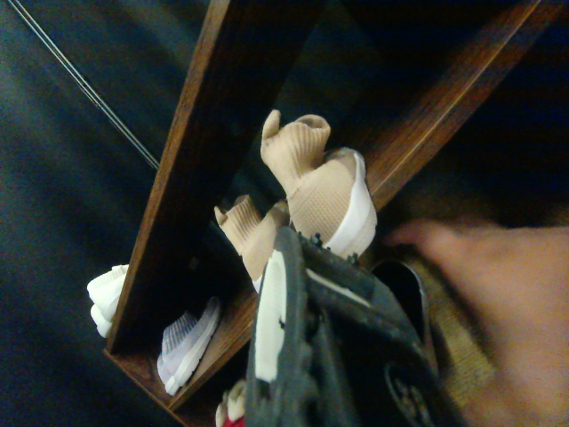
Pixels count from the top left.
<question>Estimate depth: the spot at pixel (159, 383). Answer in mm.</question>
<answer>327 mm</answer>
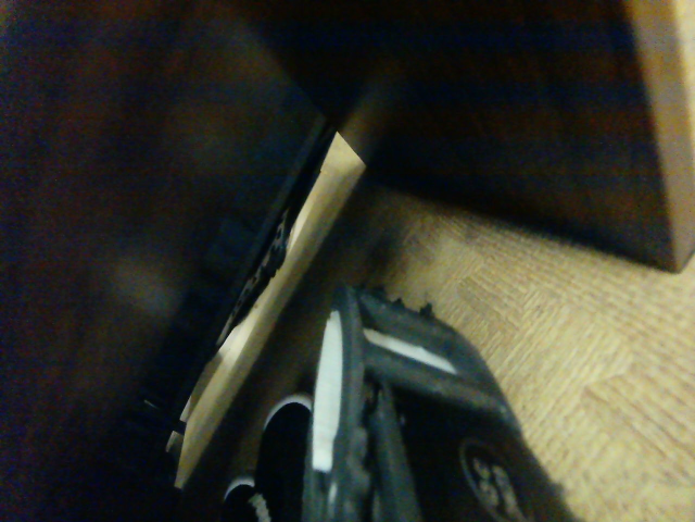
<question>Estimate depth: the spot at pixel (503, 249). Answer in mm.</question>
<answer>119 mm</answer>
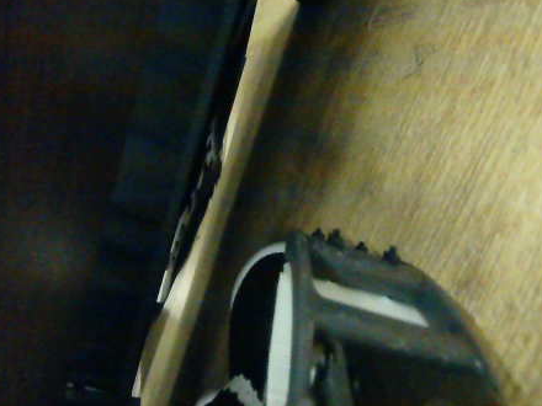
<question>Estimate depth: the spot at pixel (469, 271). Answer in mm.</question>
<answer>74 mm</answer>
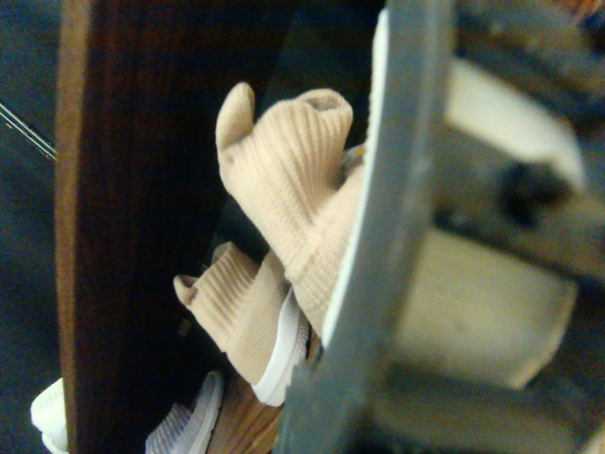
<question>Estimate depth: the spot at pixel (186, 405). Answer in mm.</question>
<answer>273 mm</answer>
